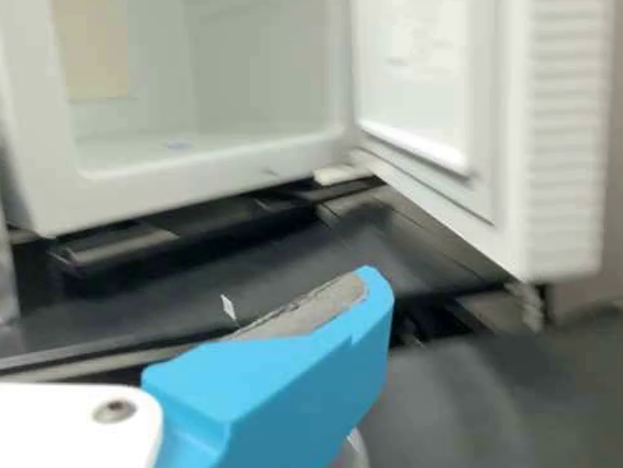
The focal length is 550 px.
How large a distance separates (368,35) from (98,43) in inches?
14.31

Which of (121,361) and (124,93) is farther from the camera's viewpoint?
(124,93)

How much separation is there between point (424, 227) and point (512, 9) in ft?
0.79

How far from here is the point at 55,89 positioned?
0.36 meters

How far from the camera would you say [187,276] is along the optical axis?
38.9 cm

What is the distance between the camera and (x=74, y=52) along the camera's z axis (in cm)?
64.7

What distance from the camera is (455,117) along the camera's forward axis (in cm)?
29.6

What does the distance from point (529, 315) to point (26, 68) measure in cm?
34.7

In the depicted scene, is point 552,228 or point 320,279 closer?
point 552,228

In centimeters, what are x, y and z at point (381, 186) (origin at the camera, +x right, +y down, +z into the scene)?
(6.6, -4.5, 52.2)

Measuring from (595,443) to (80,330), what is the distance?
0.26 m

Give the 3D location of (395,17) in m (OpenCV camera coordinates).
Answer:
(0.058, -0.151, 0.383)

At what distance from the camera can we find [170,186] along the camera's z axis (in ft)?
1.39

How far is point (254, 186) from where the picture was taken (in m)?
0.48

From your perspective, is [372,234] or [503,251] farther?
[372,234]

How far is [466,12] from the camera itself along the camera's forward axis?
0.867 feet

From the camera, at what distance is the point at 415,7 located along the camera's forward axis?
0.34 metres

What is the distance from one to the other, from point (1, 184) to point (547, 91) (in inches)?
13.64

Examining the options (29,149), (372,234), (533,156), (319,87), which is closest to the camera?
(533,156)

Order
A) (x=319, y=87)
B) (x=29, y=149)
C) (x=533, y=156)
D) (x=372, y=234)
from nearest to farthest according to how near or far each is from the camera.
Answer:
(x=533, y=156) → (x=29, y=149) → (x=372, y=234) → (x=319, y=87)

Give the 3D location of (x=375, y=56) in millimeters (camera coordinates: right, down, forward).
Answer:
(52, -144, 447)

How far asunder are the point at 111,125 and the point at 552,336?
58.4 centimetres

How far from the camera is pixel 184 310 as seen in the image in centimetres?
33.6
